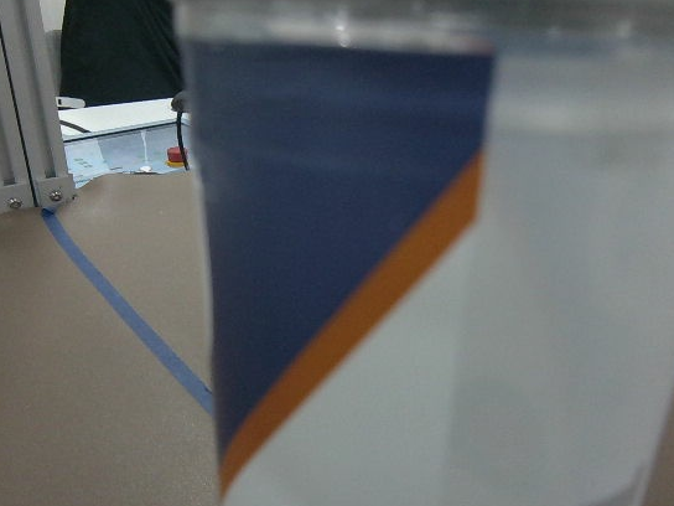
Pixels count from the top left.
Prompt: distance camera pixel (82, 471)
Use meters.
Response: 0.265 meters.

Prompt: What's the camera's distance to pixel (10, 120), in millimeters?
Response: 464 millimeters.

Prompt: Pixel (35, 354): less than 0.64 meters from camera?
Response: Yes.

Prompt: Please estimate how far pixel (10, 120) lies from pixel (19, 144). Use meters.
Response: 0.020 meters.

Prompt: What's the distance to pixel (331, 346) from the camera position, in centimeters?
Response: 15.4 centimeters.

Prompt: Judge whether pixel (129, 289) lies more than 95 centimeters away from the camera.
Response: No.

